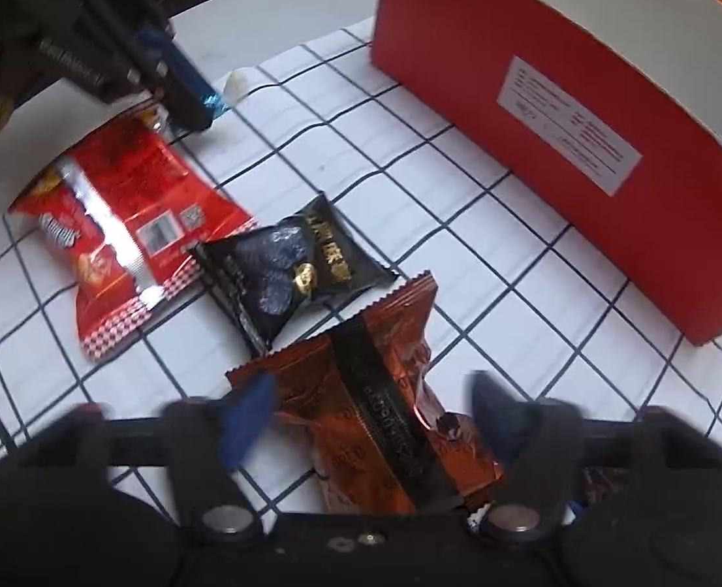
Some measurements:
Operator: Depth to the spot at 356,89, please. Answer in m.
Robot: approx. 0.291 metres
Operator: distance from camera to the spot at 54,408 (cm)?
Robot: approx. 18.6 centimetres
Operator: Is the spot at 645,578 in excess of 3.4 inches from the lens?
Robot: no
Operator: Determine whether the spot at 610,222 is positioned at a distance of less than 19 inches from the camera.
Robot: yes
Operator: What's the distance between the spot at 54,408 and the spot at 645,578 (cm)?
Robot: approx. 22.5 centimetres
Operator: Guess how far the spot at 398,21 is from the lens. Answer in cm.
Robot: approx. 25.8 centimetres
